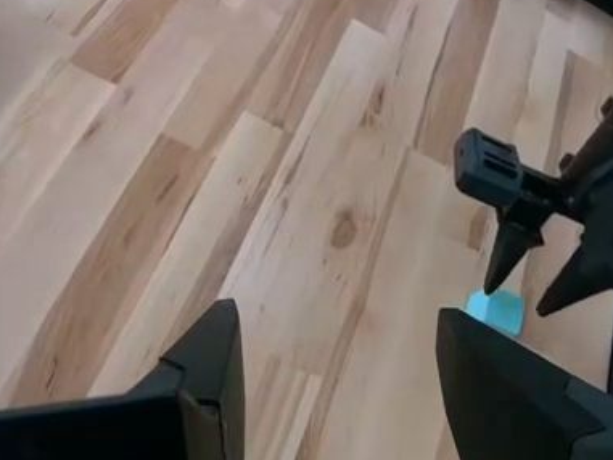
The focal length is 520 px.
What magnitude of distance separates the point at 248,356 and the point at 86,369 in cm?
9.9

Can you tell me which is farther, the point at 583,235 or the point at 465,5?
the point at 465,5

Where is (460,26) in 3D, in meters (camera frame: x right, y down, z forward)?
(0.156, -0.205, 0.521)

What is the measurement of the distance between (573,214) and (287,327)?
19.8 centimetres

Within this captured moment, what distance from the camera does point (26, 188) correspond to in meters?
0.348

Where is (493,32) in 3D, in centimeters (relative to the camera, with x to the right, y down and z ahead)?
(19.2, -20.3, 53.0)

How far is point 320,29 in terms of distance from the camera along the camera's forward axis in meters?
0.467

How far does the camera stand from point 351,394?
35.6cm

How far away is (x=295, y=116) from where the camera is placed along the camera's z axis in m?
0.426

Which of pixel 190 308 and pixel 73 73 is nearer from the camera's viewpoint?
pixel 190 308

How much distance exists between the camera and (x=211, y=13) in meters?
0.440

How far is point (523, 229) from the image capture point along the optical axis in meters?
0.309

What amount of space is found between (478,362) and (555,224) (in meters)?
0.430

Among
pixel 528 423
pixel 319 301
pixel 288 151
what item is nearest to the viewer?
pixel 528 423

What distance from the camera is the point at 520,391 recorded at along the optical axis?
6.8 cm

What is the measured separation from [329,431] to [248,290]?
4.32 inches

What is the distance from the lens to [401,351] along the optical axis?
1.238ft

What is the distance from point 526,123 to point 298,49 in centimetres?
23.1

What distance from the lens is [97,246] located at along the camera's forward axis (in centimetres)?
34.7

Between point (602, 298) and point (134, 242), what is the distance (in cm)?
39.1

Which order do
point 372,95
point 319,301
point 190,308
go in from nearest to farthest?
point 190,308 < point 319,301 < point 372,95

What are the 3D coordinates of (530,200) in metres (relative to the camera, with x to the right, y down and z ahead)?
(0.131, -0.017, 0.298)
